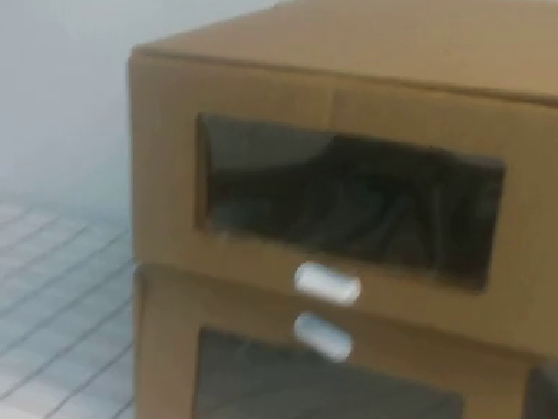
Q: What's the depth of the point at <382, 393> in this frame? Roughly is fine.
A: approximately 0.53 metres
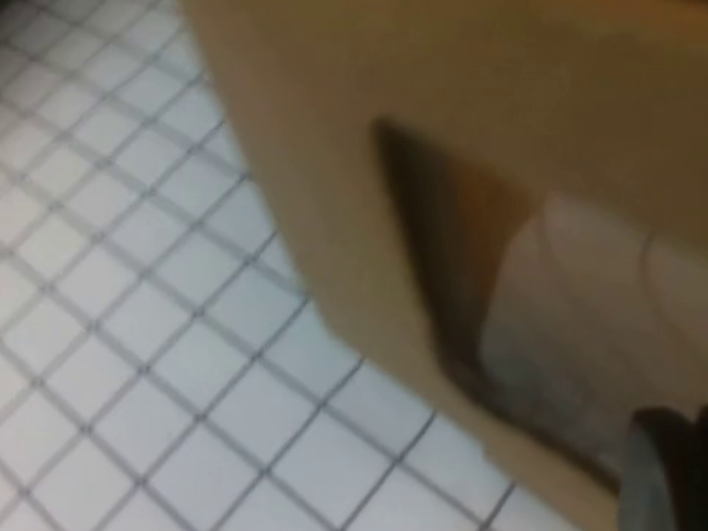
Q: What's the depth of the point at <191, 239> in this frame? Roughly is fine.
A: approximately 0.51 metres
